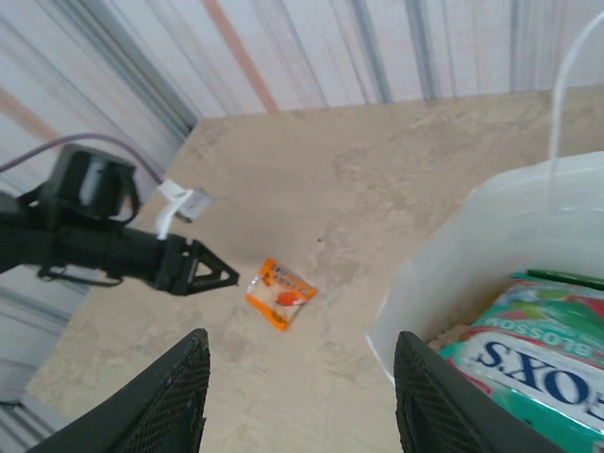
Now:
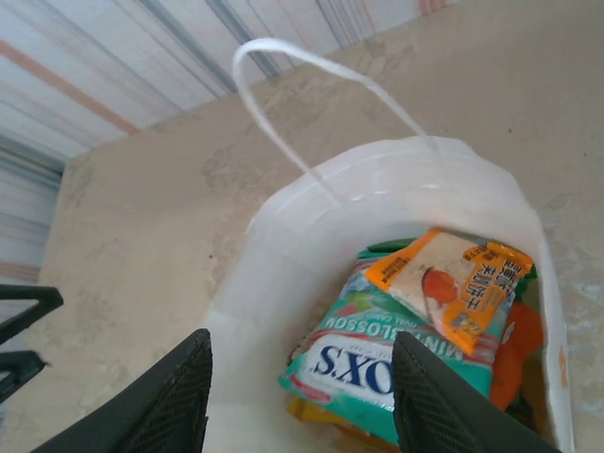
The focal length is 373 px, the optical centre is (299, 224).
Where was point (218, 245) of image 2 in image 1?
[330, 232]
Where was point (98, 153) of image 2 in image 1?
[233, 120]
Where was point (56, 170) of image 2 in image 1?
[187, 124]
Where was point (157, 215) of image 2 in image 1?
[274, 188]
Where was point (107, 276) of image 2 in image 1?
[207, 226]
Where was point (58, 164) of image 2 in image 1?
[192, 119]
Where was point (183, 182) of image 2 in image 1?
[310, 167]
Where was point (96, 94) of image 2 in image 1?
[261, 67]
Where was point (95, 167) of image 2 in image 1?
[226, 131]
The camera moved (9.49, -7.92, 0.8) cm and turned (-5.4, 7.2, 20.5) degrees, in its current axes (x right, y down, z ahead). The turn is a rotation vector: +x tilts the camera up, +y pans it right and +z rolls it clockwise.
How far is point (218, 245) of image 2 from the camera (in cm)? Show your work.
In image 1: (330, 232)
Lens distortion: small
With the camera's turn undone = (330, 232) rotated by (5.4, -7.2, -20.5) degrees = (279, 194)
Parallax in x = 279 − 218 = 61 px
Pixels from centre = 279 − 299 = -20 px
Depth = (focal length × move right − pixels from centre × move ahead) ÷ parallax = (373 × 9.49 − (-20) × 0.8) ÷ 61 = (3539.77 − (-16)) ÷ 61 = 3555.77 ÷ 61 = 58.3 cm
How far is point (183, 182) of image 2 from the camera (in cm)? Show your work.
In image 1: (310, 167)
Lens distortion: small
With the camera's turn undone = (310, 167) rotated by (5.4, -7.2, -20.5) degrees = (236, 139)
Parallax in x = 236 − 183 = 53 px
Pixels from centre = 236 − 299 = -63 px
Depth = (focal length × move right − pixels from centre × move ahead) ÷ parallax = (373 × 9.49 − (-63) × 0.8) ÷ 53 = (3539.77 − (-50.4)) ÷ 53 = 3590.17 ÷ 53 = 67.7 cm
